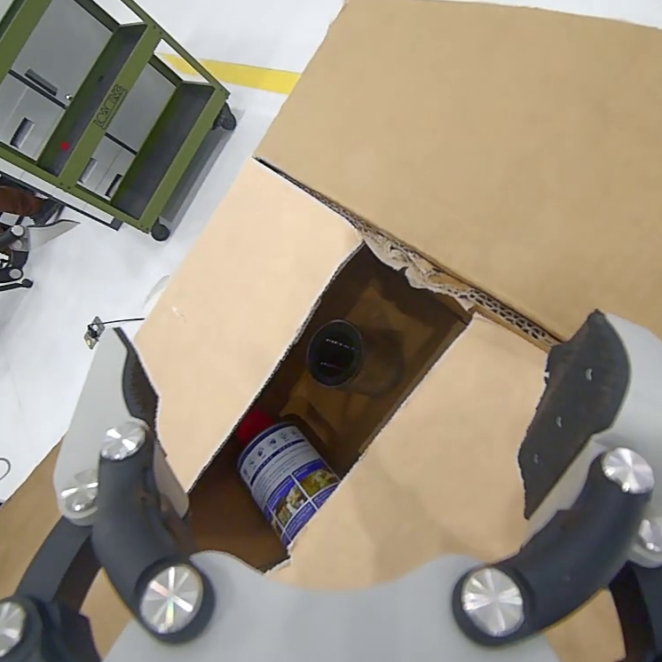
If a background remover erased everything farther away than the nearer of the green cart and the dark cylinder at (335, 355), would the green cart survive?

No

Counting pixel columns from the left edge, does the green cart come after the middle column?

No

If the image were rotated a full 360 degrees, which side would the green cart be on, left or right?

Left

Reading the photo row by row from the bottom, which of the green cart or the dark cylinder at (335, 355) would you reach first?

The dark cylinder

